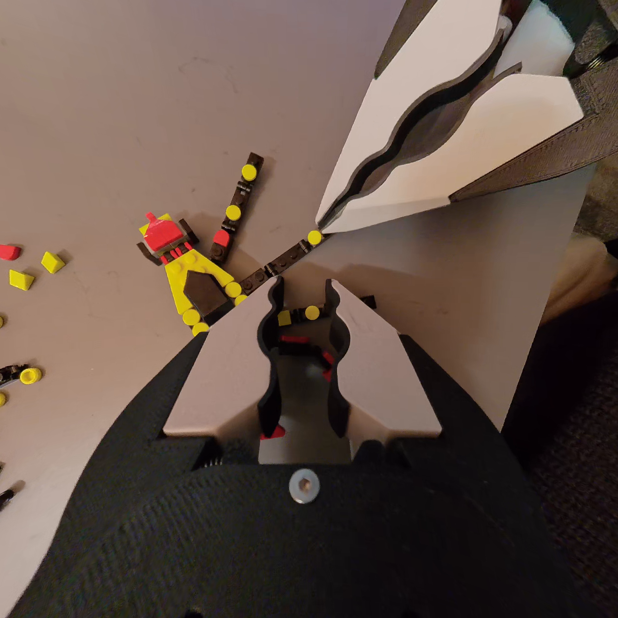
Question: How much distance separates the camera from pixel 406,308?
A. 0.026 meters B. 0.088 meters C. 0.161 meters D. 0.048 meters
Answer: C

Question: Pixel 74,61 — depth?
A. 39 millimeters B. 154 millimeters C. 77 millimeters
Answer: B

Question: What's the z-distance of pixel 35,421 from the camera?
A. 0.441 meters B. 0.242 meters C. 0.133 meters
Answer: C

